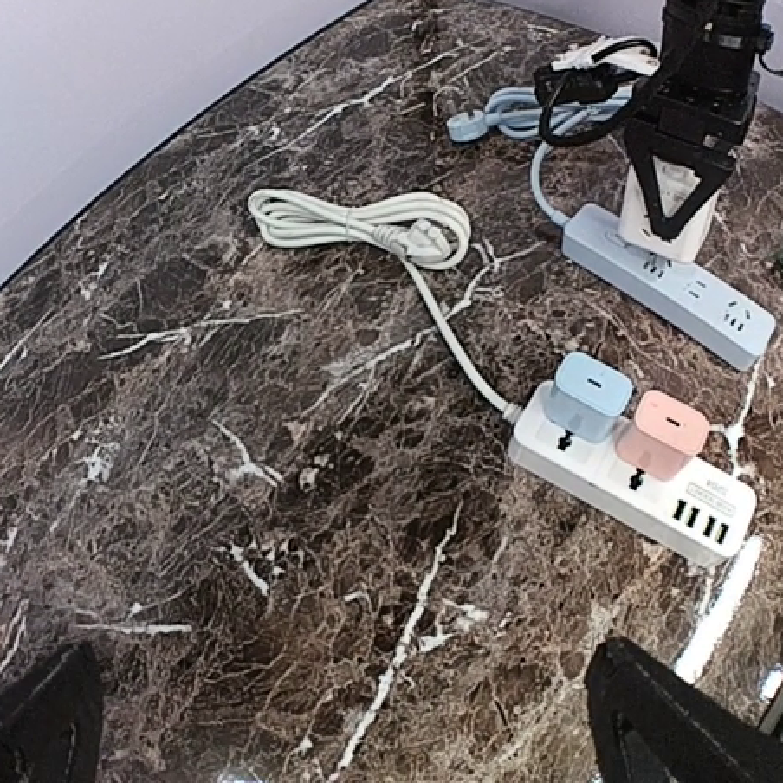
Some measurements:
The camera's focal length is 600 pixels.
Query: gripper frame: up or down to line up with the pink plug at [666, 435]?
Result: down
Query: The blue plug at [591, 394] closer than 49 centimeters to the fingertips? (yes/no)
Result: yes
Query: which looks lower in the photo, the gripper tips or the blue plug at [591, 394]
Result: the gripper tips
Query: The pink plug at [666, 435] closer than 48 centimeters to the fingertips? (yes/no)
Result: yes
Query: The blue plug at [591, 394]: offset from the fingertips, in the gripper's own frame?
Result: 13.2 centimeters to the right, then 4.6 centimeters down, then 20.6 centimeters forward
